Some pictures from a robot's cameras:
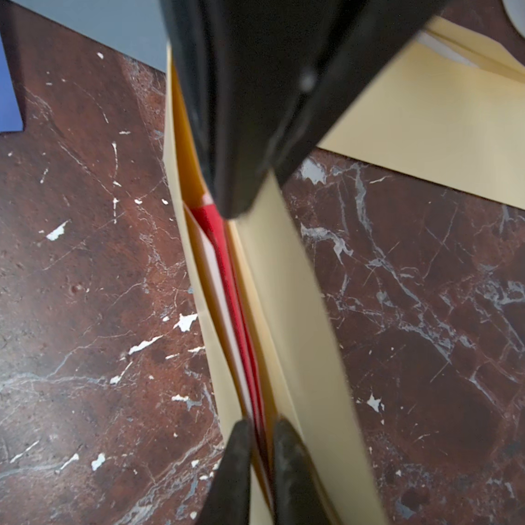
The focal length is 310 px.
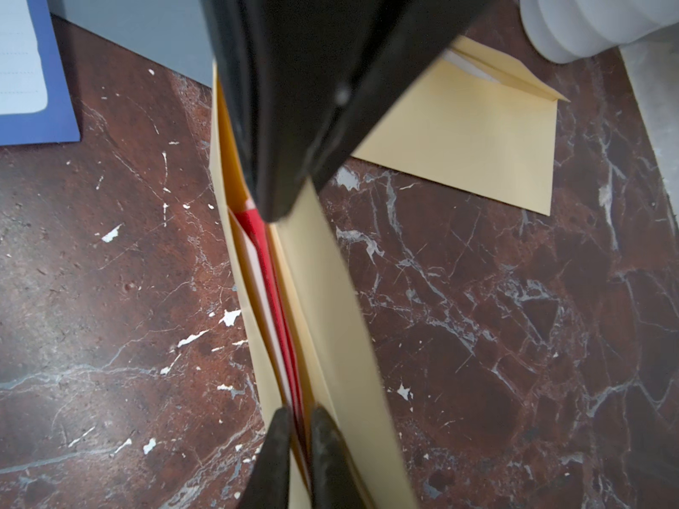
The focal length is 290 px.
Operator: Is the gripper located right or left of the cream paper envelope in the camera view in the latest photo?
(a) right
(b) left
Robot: (b)
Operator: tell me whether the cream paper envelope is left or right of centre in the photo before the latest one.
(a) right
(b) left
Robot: (a)
